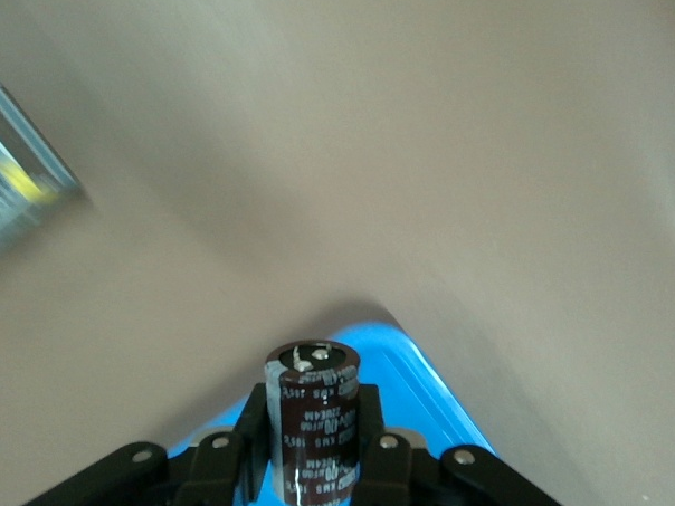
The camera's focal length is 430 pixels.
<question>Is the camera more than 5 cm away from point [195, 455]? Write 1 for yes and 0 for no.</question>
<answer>1</answer>
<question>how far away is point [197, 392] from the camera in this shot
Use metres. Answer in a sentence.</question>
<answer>The distance between the lens and point [197, 392] is 0.318 m.</answer>
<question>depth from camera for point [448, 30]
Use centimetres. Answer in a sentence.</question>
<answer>The z-distance from the camera to point [448, 30] is 28.4 cm.</answer>
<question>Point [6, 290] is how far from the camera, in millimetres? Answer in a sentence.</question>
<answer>Seen from the camera, point [6, 290] lies at a depth of 309 mm.</answer>
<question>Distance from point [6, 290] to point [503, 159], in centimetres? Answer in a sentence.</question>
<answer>A straight line from point [503, 159] to point [6, 290] would be 36.2 cm long.</answer>
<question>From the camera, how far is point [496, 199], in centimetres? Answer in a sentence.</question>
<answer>The distance from the camera to point [496, 199] is 29.8 cm.</answer>
